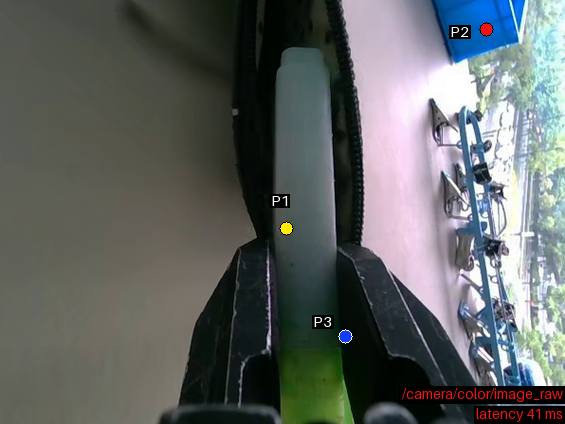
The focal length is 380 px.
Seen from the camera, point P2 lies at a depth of 0.55 m.
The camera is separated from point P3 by 0.08 m.
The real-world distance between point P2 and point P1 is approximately 0.62 m.
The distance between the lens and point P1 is 0.09 m.
